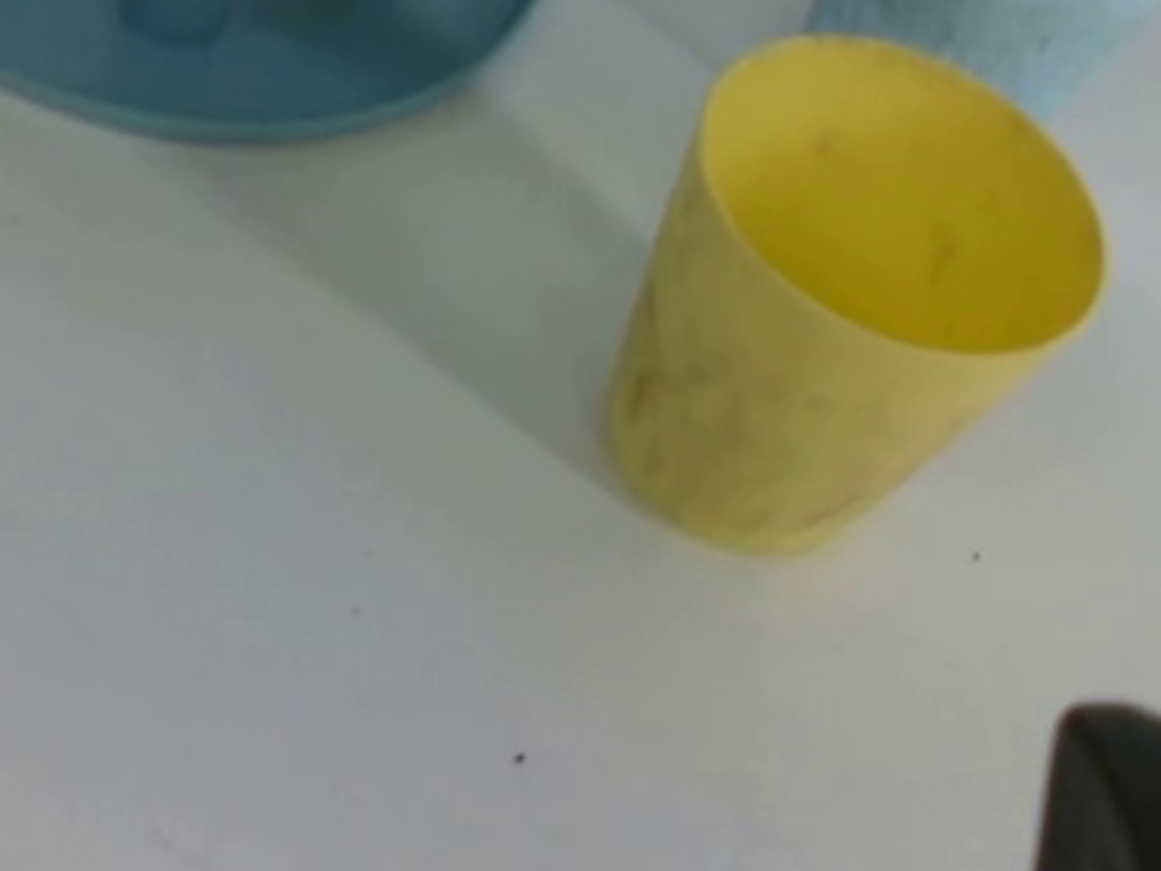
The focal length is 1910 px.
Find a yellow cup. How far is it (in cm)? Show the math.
Location: (881, 247)
Edges: (771, 550), (951, 69)
Span in the image = sqrt((951 - 771)**2 + (550 - 69)**2) = 514 px
Actual span ~ 10.0 cm
Depth = focal length * actual span / span in the image = 1910 * 10.0 / 514 = 37.2 cm
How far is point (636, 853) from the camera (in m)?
0.34
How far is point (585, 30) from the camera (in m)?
0.48
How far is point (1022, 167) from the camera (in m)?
0.37
